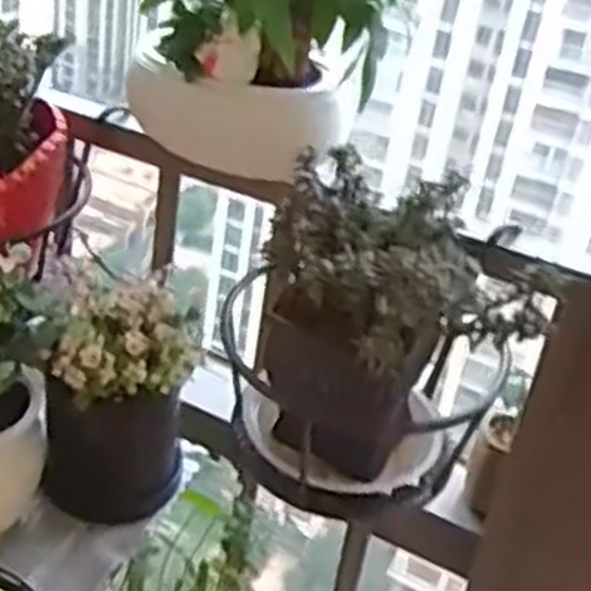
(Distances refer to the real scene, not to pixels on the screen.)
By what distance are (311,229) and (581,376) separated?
0.31 meters

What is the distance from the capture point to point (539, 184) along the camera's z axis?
82.7 cm

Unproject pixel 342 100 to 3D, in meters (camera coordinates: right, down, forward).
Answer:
(0.040, -0.169, 0.823)

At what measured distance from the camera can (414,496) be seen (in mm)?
780

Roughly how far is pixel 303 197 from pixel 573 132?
26.0cm

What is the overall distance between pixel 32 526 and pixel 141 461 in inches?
4.53

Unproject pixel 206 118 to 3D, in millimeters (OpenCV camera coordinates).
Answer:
(-86, -171, 906)

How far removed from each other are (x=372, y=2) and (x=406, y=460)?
0.37 metres

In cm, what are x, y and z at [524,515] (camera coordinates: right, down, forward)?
(20.5, 19.9, 94.4)

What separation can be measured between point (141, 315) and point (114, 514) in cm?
20.1

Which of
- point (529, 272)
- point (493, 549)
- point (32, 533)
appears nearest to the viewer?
point (529, 272)

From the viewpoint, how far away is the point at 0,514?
802 mm

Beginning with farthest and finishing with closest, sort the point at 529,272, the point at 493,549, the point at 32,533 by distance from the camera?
the point at 493,549, the point at 32,533, the point at 529,272

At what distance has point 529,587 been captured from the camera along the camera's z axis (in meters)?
0.98

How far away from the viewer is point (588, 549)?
94.2 centimetres

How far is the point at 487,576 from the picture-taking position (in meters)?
1.00

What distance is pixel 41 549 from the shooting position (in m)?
0.85

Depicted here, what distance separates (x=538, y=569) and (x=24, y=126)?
0.63 meters

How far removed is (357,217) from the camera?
27.01 inches

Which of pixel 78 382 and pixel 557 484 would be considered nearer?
pixel 78 382

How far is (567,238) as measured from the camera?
2.736 feet

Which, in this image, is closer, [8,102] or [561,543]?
[8,102]

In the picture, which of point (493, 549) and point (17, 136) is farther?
point (493, 549)
